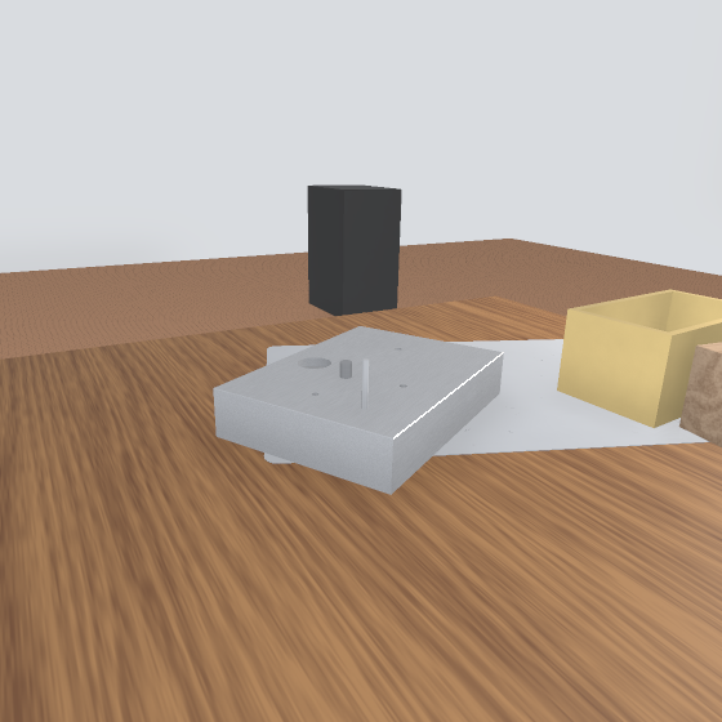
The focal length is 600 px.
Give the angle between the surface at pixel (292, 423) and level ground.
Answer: about 90°
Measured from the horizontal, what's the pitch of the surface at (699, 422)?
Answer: about 90°
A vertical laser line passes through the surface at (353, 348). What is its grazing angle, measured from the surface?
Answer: about 90°
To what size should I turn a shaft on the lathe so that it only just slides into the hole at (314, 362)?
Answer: about 1.0 inches
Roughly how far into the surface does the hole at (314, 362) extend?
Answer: about 0.3 inches
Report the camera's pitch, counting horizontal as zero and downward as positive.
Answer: about 19°
